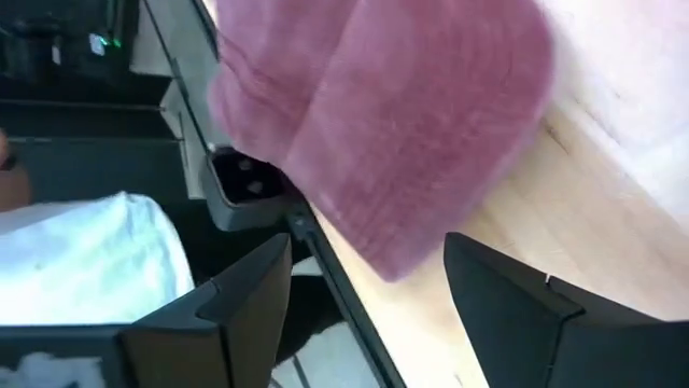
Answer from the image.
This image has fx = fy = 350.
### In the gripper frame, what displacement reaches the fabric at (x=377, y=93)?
Right by 0.2cm; up by 4.5cm; forward by 3.2cm.

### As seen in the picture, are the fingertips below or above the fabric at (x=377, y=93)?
Below.

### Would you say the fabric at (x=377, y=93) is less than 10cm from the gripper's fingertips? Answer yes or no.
Yes.

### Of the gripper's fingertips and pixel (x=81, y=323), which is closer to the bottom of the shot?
Pixel (x=81, y=323).

